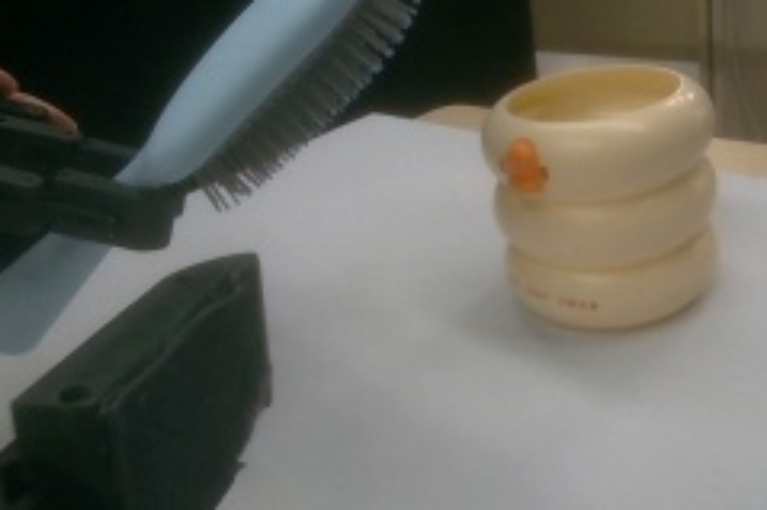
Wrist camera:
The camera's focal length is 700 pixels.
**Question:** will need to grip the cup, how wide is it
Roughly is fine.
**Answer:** It's about 0.10 metres across.

